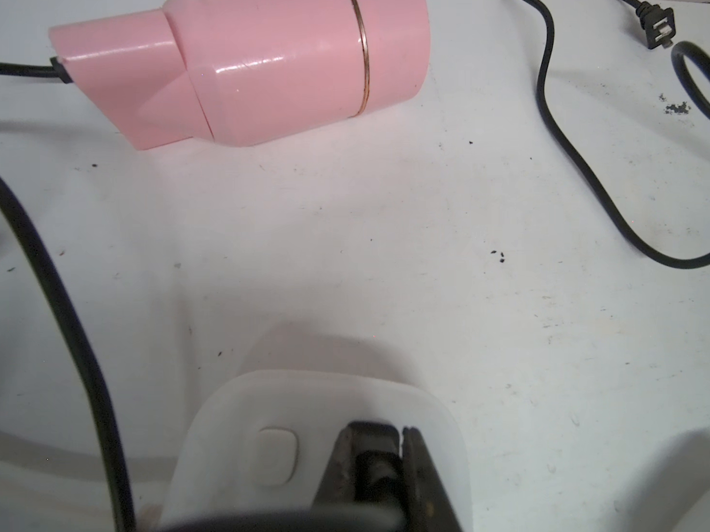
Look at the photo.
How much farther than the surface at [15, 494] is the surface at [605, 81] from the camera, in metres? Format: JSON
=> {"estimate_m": 0.120}
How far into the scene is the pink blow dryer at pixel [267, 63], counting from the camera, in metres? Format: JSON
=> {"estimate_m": 0.147}
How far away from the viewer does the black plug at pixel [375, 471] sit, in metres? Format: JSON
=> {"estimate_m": 0.079}
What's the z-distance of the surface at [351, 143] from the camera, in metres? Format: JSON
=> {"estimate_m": 0.197}
